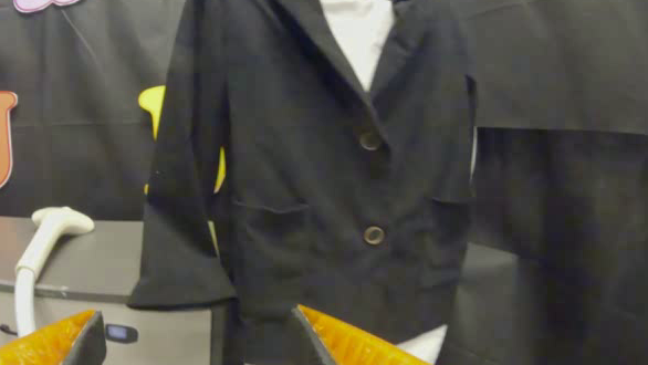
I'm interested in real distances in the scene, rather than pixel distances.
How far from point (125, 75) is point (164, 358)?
2.248 feet

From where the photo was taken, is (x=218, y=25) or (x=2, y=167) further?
(x=2, y=167)

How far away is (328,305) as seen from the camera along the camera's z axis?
42.1 centimetres

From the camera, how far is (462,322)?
108.8 centimetres

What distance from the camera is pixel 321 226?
413mm

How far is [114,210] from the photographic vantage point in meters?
0.729

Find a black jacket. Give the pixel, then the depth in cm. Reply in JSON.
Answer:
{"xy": [322, 148], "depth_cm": 40.8}

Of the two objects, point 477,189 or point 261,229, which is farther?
point 477,189

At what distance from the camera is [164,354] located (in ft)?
1.281

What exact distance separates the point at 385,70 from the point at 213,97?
0.719 ft

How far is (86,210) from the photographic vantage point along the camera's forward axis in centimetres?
69.9

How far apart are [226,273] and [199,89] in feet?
0.869

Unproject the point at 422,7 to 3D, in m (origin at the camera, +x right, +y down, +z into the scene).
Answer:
(0.174, -0.289, 0.462)

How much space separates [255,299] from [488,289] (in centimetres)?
91.7

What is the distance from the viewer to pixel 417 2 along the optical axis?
1.498 ft

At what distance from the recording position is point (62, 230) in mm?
423

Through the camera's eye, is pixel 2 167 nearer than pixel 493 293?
Yes

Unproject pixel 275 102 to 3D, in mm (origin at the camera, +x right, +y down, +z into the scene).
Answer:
(-51, -102, 386)

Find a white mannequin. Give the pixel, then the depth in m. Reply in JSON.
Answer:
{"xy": [359, 21], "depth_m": 0.437}
